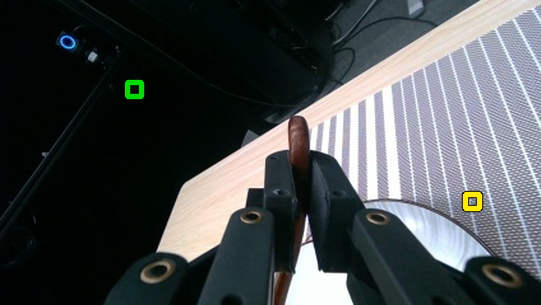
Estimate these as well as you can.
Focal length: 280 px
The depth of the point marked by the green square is 133.7 cm.
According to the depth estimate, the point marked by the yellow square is 19.7 cm from the camera.
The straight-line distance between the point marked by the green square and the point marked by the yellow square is 143.4 cm.
